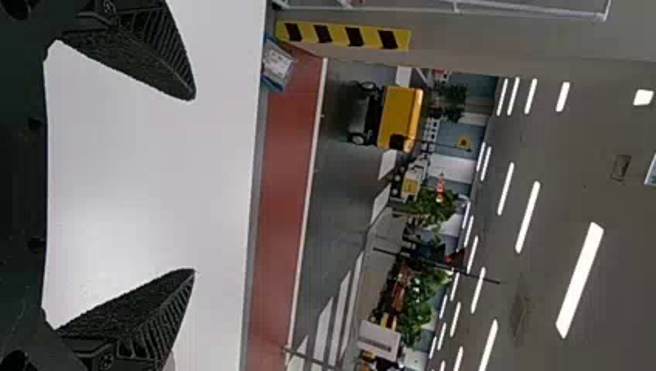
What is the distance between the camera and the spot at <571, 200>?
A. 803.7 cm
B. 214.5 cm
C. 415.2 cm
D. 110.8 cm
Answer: C
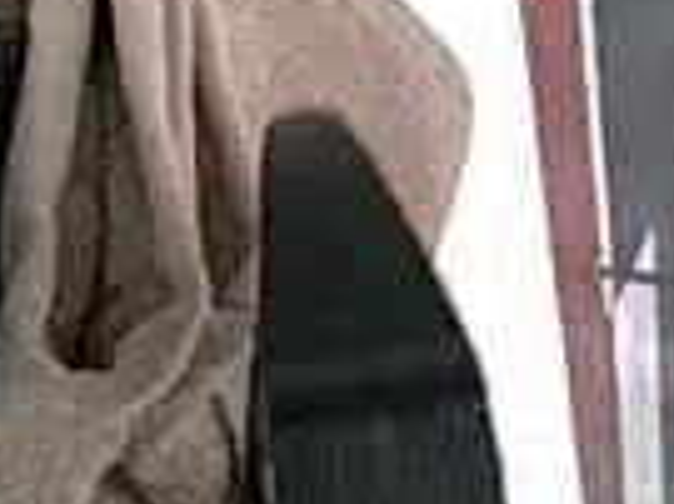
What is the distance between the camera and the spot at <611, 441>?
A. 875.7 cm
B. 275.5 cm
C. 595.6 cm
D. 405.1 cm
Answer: D
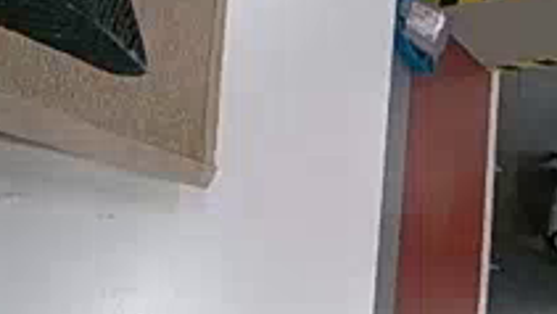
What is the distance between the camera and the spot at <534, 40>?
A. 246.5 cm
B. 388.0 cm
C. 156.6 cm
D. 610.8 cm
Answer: A
